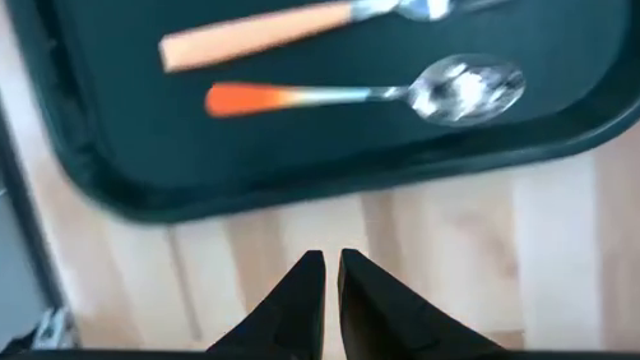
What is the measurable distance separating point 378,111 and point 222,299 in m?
0.166

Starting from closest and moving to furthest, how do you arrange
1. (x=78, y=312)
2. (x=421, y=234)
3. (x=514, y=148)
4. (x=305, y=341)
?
(x=305, y=341), (x=514, y=148), (x=421, y=234), (x=78, y=312)

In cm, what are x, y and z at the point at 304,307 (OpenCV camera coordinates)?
(-0.3, 2.3, 7.4)

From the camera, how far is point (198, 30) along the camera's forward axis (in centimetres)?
25.1

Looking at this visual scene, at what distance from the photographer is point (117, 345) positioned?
304mm

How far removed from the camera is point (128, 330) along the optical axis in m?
0.300

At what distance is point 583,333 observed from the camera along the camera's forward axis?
0.852ft

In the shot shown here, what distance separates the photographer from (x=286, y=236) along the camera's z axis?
271 millimetres

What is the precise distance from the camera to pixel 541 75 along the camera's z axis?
0.234m

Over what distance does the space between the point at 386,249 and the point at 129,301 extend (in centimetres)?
19.3

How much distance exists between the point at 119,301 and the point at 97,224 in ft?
0.202

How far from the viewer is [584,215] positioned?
24.8 centimetres

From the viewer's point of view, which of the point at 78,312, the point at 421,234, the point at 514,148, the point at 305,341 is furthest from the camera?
the point at 78,312

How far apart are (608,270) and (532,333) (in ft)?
0.191

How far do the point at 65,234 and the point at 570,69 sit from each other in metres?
0.342

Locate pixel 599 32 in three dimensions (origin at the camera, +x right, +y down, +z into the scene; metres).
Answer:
(0.144, -0.076, 0.227)

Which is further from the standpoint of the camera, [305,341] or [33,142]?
[33,142]

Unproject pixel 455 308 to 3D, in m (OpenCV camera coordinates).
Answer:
(0.086, 0.082, 0.267)

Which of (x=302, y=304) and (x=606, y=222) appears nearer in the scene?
(x=302, y=304)

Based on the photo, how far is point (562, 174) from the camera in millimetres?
245

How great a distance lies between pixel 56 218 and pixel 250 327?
0.291 meters

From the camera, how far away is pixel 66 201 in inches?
11.27
